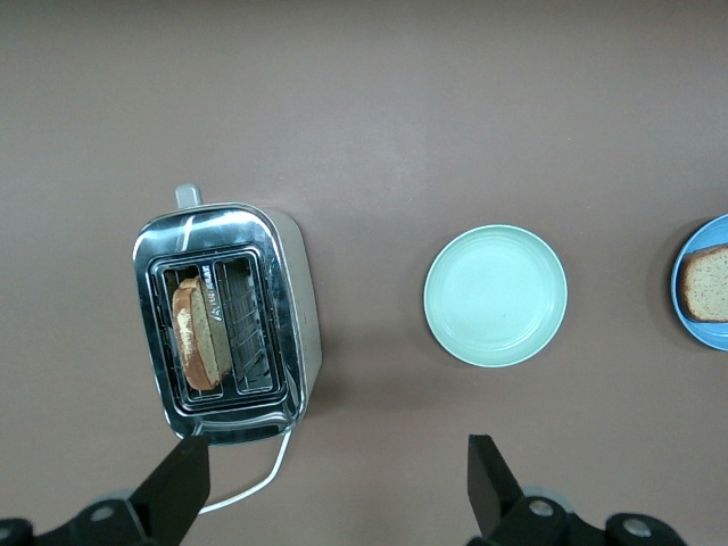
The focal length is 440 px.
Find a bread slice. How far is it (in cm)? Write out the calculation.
Location: (703, 267)
Edges: (702, 250), (702, 321)
Apparent size = 321 - 250 = 71 px
True size ≈ 9.8 cm
Distance from the camera = focal length · true size / apparent size = 440 · 9.8 / 71 = 60.7 cm
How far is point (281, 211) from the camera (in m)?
0.61
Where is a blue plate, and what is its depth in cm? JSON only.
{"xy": [711, 334], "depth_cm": 61.9}
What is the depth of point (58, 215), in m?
0.61
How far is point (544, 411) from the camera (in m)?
0.65
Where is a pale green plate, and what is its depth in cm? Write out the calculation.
Location: (496, 281)
Edges: (424, 296), (567, 296)
Apparent size = 567 - 424 = 143 px
True size ≈ 19.7 cm
Distance from the camera = focal length · true size / apparent size = 440 · 19.7 / 143 = 60.6 cm
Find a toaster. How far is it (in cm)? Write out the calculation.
Location: (243, 249)
Edges: (209, 204), (252, 440)
Apparent size = √((252 - 209)² + (440 - 204)²) = 240 px
True size ≈ 24.5 cm
Distance from the camera = focal length · true size / apparent size = 440 · 24.5 / 240 = 44.9 cm
